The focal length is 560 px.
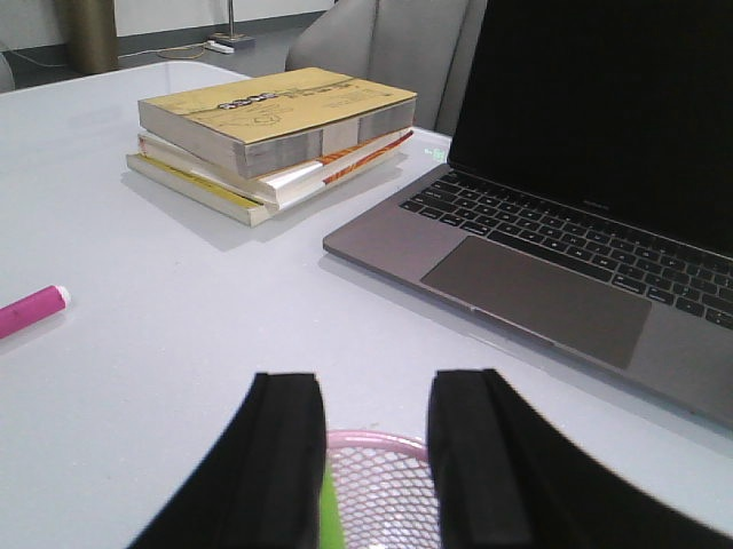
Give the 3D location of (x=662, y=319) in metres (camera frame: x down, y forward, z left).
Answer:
(0.038, 0.374, -0.197)

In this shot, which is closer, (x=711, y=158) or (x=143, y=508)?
(x=143, y=508)

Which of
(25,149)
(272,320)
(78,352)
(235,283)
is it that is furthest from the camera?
(25,149)

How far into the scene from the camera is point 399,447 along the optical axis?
6.11 inches

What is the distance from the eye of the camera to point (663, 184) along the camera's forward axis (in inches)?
18.67

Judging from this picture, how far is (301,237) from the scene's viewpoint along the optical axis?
0.441m

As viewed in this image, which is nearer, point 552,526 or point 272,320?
point 552,526

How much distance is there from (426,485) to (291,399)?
7.4 cm

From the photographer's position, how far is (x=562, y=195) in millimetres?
520

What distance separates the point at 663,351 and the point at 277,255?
263mm

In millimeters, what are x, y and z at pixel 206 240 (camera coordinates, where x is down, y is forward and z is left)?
(-16, 424, 117)

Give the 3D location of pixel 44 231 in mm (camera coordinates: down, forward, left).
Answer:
(-22, 416, 233)

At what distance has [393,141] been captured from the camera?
573 mm

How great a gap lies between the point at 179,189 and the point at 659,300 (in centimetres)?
38.2

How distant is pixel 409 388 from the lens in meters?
0.314

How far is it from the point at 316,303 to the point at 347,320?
1.03 inches

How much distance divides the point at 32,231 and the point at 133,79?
0.393m

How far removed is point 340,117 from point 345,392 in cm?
25.7

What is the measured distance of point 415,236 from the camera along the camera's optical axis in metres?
0.439

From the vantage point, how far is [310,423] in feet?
0.305

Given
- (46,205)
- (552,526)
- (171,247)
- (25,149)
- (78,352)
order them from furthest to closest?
(25,149) → (46,205) → (171,247) → (78,352) → (552,526)

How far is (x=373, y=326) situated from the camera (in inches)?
14.08

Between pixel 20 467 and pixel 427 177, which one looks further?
pixel 427 177
